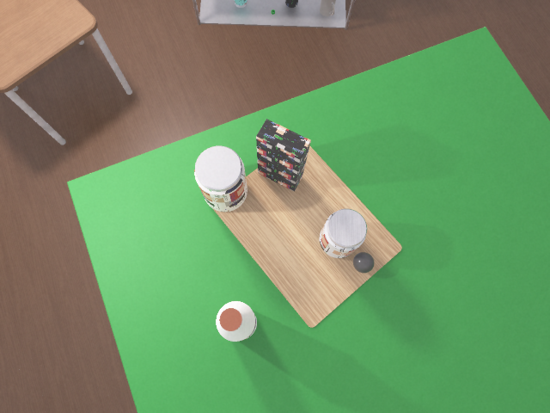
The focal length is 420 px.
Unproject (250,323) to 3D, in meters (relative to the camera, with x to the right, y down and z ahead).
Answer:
(-0.037, 0.176, 0.624)

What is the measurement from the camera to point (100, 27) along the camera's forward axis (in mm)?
2069

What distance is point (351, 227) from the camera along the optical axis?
2.361 ft

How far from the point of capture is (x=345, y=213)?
727mm

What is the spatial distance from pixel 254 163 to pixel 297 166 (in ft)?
0.55

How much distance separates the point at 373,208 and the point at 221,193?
31.8 cm

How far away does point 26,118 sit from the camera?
1918mm

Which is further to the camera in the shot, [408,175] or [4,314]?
[4,314]

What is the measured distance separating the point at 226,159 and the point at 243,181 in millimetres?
54

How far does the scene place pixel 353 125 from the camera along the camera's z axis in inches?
35.23

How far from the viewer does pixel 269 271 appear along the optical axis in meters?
0.80

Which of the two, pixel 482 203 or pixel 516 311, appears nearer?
pixel 516 311

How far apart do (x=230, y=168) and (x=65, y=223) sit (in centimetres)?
135.1

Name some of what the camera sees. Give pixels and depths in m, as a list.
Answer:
- ball (363, 262): 0.768 m
- jar (221, 178): 0.710 m
- bottle (235, 321): 0.551 m
- box (281, 154): 0.708 m

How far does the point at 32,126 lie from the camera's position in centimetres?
190.6

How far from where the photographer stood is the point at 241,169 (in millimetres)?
718

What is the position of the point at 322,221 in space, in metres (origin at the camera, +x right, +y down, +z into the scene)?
(0.095, 0.030, 0.829)

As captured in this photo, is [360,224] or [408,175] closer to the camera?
[360,224]
